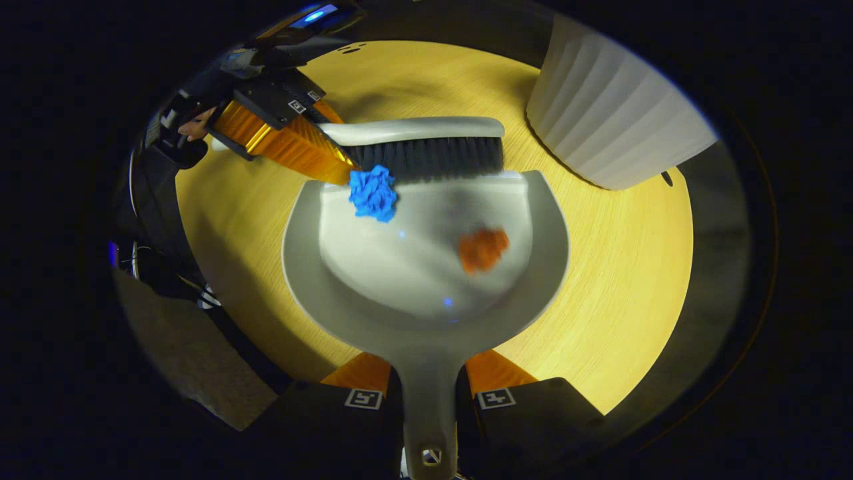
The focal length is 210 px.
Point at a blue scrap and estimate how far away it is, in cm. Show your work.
Pixel: (373, 193)
Edges: (349, 201), (395, 190)
Apparent size = sqrt((395 - 349)**2 + (201 - 190)**2) = 47 px
Actual size ~ 3.8 cm
Depth = focal length * actual size / apparent size = 210 * 3.8 / 47 = 17.0 cm
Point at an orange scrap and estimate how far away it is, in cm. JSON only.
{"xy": [482, 249], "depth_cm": 16.5}
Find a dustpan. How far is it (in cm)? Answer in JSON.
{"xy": [373, 280], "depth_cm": 16.0}
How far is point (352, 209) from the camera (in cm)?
17.4
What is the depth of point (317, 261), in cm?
15.5
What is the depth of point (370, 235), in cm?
17.0
